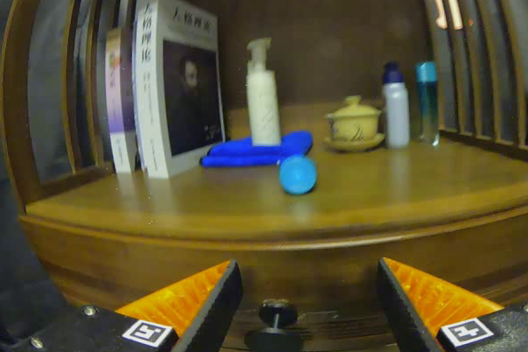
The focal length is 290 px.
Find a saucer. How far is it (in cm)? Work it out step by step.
Location: (340, 145)
Endpoints: (327, 145), (382, 141)
Apparent span = sqrt((382 - 327)^2 + (145 - 141)^2) = 55 px
Actual span ≈ 7.6 cm
Distance = focal length * actual span / apparent span = 290 * 7.6 / 55 = 40.1 cm
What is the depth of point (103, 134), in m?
0.340
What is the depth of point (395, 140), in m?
0.392
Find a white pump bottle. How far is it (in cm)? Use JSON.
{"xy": [262, 79], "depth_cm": 39.8}
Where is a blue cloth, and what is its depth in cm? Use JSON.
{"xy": [234, 154], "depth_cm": 36.9}
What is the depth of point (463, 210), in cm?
17.6
